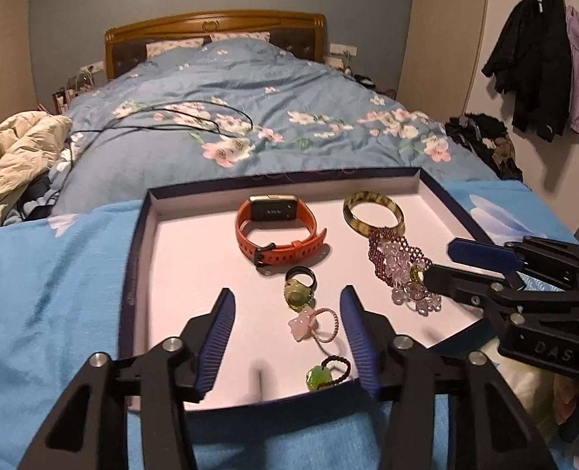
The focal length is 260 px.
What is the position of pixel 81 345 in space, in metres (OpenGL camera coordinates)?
(-0.144, -0.079, -0.128)

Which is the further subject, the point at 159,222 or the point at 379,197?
the point at 379,197

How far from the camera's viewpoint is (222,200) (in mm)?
235

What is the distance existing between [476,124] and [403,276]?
1596 millimetres

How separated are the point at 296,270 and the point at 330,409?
0.335 feet

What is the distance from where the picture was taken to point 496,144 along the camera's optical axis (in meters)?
1.15

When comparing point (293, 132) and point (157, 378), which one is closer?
point (157, 378)

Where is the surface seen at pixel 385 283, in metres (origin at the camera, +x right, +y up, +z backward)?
(0.075, -0.038, -0.194)

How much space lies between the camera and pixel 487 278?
11.0 centimetres

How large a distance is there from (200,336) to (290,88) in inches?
44.23

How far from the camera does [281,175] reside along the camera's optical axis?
0.795 ft

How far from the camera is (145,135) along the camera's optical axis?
438 mm

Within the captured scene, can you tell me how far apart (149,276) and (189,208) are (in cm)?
7.7

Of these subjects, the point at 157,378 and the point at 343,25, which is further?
the point at 343,25

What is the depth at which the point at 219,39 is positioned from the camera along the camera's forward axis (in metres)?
1.48

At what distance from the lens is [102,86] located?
155.9 centimetres

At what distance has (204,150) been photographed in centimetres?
45.4

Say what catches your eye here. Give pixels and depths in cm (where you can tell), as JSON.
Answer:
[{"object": "green hair tie", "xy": [323, 373]}, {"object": "mottled bangle", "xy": [373, 212]}, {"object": "bed", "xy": [242, 119], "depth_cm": 71.7}, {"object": "blue floral blanket", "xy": [37, 291]}, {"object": "orange watch", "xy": [277, 233], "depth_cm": 22.5}, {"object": "green-stoned ring", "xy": [299, 288]}]
